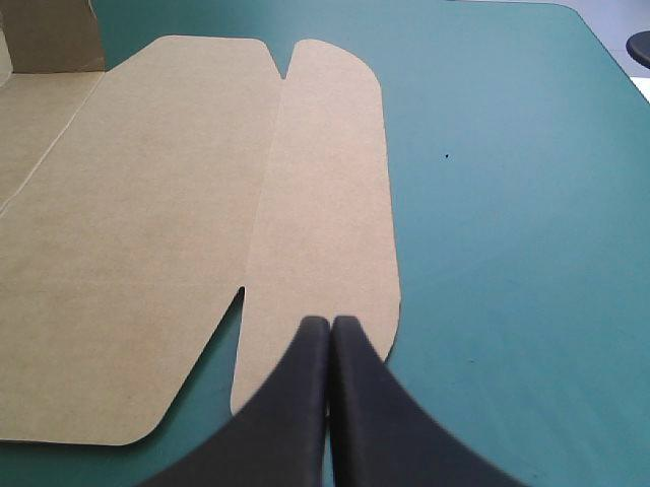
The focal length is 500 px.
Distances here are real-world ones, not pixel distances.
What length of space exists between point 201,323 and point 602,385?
235mm

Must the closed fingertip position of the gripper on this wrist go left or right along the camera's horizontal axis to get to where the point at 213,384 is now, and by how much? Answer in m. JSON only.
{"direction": "left", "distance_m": 0.062}

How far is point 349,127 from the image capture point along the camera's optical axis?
1.531 ft

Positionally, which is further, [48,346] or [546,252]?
[546,252]

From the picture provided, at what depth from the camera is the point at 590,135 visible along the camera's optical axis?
46.8 cm

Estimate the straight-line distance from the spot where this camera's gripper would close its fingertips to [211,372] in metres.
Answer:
0.181

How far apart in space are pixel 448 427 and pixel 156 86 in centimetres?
41.8

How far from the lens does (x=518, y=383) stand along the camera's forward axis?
0.286 m

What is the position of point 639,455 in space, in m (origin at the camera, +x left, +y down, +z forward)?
(-0.162, 0.121, 0.259)

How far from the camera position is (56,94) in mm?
490

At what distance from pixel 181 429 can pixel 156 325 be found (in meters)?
0.068

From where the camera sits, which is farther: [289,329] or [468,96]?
[468,96]

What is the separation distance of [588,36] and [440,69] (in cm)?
22.1

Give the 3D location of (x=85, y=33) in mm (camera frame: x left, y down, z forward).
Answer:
(238, -186, 506)

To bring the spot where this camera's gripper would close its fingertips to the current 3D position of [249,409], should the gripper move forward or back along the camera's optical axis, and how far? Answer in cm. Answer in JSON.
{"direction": "back", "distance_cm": 4.3}

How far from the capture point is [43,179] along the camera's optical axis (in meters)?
0.399

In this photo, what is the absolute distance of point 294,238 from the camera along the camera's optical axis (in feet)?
1.179

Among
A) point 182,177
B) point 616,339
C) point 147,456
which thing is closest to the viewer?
point 147,456

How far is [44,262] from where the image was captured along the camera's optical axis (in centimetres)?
33.8

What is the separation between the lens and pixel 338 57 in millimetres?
568

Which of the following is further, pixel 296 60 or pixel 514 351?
pixel 296 60

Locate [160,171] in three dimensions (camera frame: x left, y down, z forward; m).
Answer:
(0.134, -0.040, 0.414)

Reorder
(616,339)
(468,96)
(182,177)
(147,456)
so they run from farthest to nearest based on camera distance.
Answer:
(468,96), (182,177), (616,339), (147,456)

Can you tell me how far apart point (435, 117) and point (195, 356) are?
32.1 centimetres

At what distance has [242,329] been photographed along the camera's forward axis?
0.993ft

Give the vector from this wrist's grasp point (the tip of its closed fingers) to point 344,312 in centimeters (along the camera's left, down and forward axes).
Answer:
(-1.2, 2.6, 19.2)

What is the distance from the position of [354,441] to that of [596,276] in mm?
329
